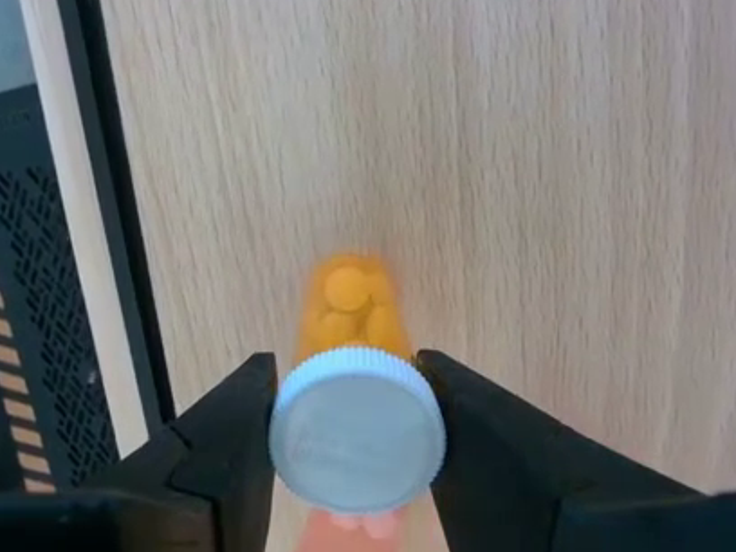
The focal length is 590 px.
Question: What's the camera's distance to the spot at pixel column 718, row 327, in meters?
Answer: about 0.142 m

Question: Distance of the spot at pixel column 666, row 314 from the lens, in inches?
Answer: about 5.6 in

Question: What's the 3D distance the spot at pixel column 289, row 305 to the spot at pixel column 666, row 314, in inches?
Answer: about 3.5 in

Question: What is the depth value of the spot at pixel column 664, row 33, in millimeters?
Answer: about 129 mm

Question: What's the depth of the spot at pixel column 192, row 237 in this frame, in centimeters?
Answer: about 14.8 cm

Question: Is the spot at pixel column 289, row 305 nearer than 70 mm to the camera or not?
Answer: no

